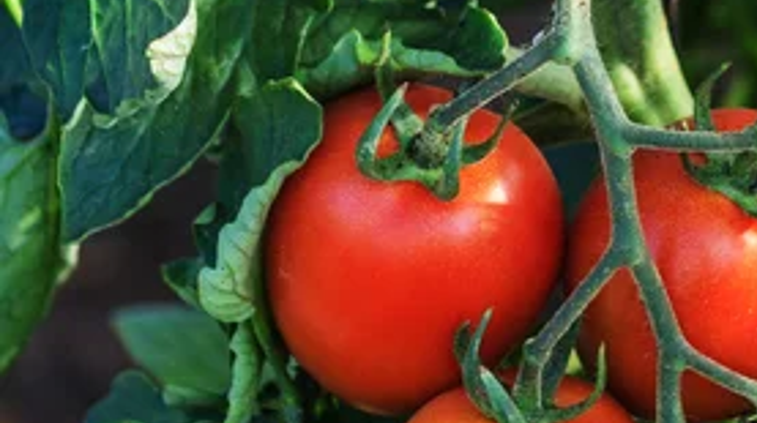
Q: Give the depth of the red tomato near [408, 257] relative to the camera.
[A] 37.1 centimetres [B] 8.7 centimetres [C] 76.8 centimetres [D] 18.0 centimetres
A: [C] 76.8 centimetres
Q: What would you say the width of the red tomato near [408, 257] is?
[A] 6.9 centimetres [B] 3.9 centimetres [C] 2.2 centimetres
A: [A] 6.9 centimetres
